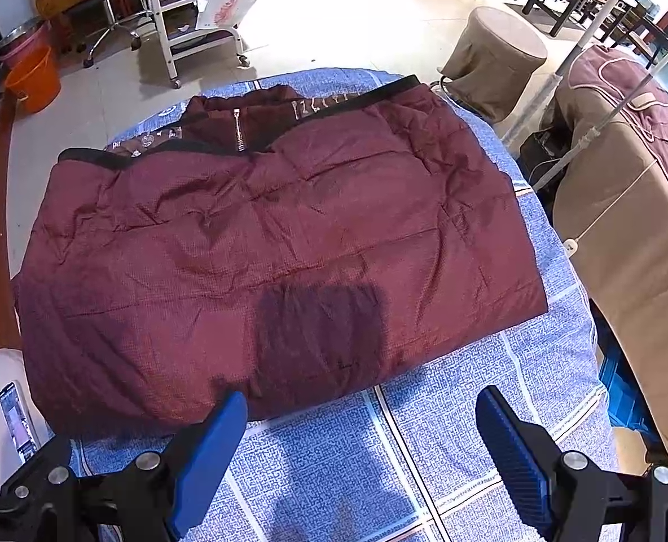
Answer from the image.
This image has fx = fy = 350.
Which of the surface at (x=611, y=300) and the surface at (x=474, y=203) is at the front, depth-wise? Answer: Closer: the surface at (x=474, y=203)
The surface at (x=423, y=216) and the surface at (x=581, y=306): which one is nearer to the camera? Answer: That would be the surface at (x=423, y=216).
How distant is the surface at (x=581, y=306) from the surface at (x=247, y=257)? Roughly is fine. Answer: Around 16 in.
Need the farther of the surface at (x=437, y=349) and the surface at (x=533, y=369) from the camera. Answer: The surface at (x=533, y=369) is the more distant one.
